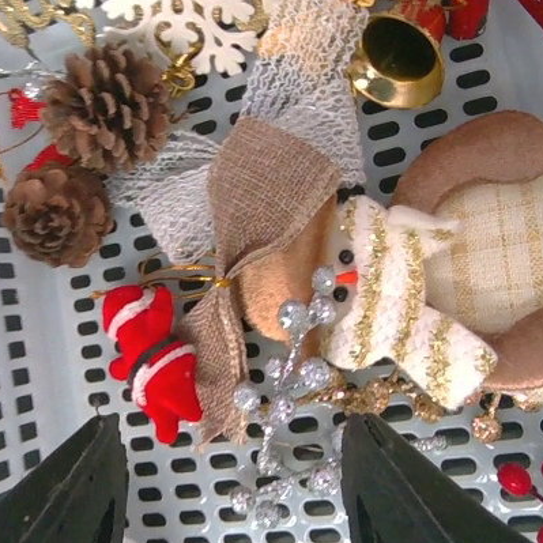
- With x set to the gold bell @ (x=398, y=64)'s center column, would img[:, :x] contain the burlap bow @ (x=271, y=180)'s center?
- yes
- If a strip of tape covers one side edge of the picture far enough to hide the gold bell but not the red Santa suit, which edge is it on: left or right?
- right
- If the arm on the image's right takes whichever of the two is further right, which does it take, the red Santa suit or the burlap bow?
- the burlap bow
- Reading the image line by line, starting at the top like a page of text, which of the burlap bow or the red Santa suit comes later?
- the red Santa suit
